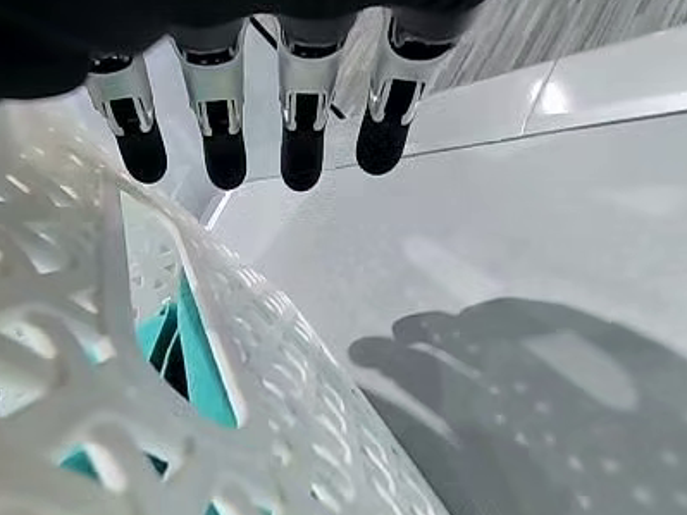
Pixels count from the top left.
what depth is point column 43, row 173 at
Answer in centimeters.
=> approximately 7.7 centimeters
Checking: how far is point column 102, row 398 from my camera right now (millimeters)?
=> approximately 55 millimeters
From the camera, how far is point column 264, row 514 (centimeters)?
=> approximately 6.3 centimeters
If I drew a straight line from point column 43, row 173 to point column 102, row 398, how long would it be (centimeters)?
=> approximately 3.9 centimeters
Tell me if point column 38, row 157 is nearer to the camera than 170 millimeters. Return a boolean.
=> true
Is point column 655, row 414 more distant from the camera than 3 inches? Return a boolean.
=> true
